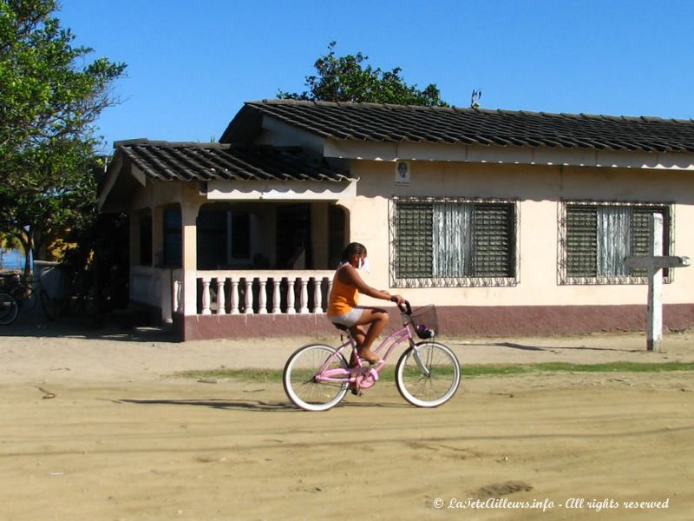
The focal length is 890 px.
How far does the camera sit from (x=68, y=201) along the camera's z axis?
818 inches

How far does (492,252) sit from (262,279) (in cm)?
401

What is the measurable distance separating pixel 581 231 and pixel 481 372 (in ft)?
17.7

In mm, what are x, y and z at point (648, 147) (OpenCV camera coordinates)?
(5124, -1924, 15094)

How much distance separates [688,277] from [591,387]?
737 centimetres

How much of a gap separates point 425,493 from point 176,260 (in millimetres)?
11934

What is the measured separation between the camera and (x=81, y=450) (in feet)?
21.9

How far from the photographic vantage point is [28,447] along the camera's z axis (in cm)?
675

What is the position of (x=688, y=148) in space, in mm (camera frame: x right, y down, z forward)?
(5907, -1929, 15367)

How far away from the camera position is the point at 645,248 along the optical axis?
16.1 metres

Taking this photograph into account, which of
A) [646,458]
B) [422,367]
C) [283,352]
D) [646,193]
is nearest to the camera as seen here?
[646,458]

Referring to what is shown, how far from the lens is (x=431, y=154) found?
46.4 ft

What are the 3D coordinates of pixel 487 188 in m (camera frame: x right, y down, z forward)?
(2.38, -1.21, 14.97)

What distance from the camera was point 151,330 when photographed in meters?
14.5

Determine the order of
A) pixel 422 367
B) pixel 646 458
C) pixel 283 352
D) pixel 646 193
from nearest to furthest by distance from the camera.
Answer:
pixel 646 458 < pixel 422 367 < pixel 283 352 < pixel 646 193

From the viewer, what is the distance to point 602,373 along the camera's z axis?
11266 mm

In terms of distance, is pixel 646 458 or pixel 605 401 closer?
pixel 646 458

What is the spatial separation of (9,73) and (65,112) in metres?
2.24

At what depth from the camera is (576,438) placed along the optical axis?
7.33 metres

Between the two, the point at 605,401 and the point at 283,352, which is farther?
the point at 283,352

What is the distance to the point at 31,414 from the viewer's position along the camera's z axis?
8.03 meters

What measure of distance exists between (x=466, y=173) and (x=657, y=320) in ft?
12.7

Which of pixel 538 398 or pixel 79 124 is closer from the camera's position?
pixel 538 398
